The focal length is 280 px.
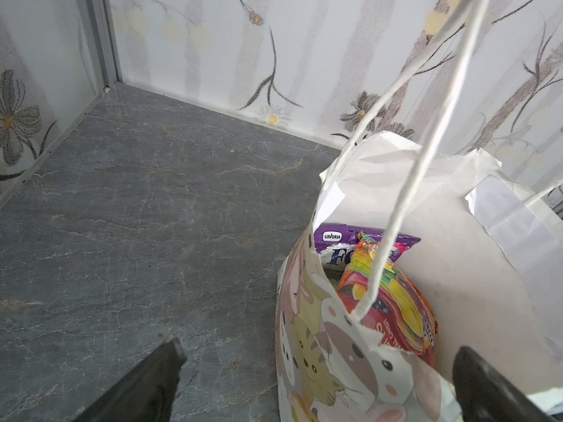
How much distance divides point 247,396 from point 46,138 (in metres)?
0.463

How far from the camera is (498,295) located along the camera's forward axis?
233mm

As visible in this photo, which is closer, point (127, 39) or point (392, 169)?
point (392, 169)

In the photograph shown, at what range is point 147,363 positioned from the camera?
0.087m

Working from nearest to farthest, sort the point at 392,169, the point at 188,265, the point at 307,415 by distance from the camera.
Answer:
the point at 307,415
the point at 392,169
the point at 188,265

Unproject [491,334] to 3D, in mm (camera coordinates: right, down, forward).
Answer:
(187, 103, 227)

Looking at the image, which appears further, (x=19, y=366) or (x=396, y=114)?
(x=396, y=114)

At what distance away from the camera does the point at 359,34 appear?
18.77 inches

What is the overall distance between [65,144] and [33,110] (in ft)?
0.200

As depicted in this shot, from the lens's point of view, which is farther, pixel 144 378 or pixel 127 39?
pixel 127 39

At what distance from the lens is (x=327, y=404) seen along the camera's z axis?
155 millimetres

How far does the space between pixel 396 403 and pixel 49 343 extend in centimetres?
33.3

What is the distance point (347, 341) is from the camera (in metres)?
0.115

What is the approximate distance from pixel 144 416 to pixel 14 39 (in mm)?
484

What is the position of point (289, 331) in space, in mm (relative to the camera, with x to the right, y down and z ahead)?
(7, 75, 187)

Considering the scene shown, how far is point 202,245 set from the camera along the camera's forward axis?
397 millimetres

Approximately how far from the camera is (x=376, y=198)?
262 mm

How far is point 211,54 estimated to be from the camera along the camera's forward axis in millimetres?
527

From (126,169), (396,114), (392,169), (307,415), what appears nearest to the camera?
(307,415)

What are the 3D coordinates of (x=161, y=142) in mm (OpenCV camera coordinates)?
(-197, -109, 485)

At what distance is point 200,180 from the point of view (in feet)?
1.511

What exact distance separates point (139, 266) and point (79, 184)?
5.69 inches

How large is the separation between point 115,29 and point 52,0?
4.05 inches
